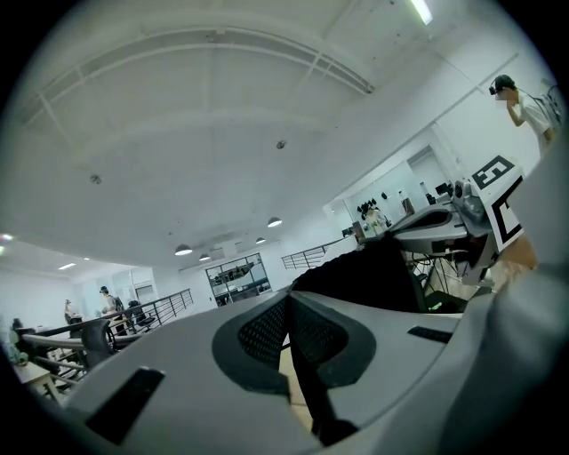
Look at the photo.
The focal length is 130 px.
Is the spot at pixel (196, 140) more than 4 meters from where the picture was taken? No
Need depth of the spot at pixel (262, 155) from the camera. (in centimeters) 283.9 centimeters.
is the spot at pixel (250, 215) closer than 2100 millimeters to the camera No
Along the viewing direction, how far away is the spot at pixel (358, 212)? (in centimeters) The camera is 474.7 centimeters from the spot at pixel (358, 212).
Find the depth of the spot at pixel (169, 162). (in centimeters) That's 192.5 centimeters.
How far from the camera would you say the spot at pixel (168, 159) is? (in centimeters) Around 186.8 centimeters.
